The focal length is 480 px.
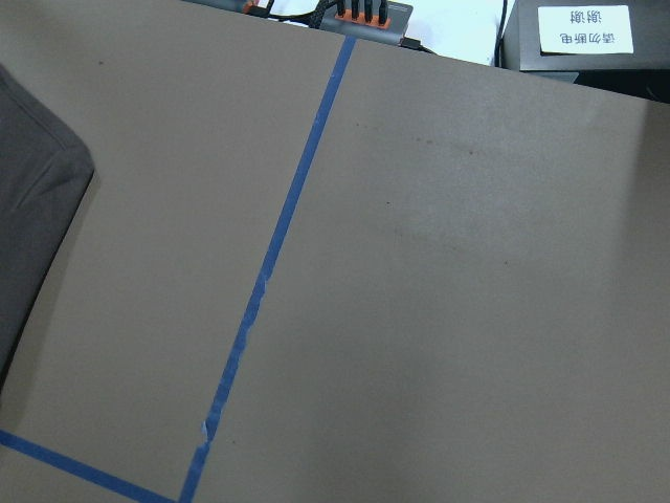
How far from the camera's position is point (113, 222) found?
0.407 meters

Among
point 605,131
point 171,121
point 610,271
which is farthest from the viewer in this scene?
point 171,121

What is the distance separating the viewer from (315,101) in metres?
0.413

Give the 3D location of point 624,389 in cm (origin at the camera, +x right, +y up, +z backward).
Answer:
(20.2, -9.8, -33.9)

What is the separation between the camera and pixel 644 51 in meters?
0.423

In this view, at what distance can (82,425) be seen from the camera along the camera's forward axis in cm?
37.0

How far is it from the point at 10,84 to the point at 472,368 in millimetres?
477

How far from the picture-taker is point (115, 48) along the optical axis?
0.446 meters

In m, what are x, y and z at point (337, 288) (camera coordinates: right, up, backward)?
(0.001, -0.030, -0.375)

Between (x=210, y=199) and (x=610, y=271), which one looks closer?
(x=610, y=271)

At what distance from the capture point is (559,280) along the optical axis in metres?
0.360

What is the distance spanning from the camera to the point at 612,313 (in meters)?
0.351

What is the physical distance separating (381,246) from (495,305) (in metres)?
0.096

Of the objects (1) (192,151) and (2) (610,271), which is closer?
(2) (610,271)

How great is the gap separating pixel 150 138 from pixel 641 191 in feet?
1.317

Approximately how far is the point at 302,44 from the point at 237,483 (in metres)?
0.360

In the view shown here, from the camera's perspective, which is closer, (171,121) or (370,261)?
(370,261)

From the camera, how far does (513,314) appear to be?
358 mm

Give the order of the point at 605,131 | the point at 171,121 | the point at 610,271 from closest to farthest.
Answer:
the point at 610,271
the point at 605,131
the point at 171,121

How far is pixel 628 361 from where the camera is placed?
13.50 inches

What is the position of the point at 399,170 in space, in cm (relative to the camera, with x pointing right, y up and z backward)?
(5.1, 6.4, -39.2)

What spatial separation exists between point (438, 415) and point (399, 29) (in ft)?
1.237

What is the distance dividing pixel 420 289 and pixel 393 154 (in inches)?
4.44
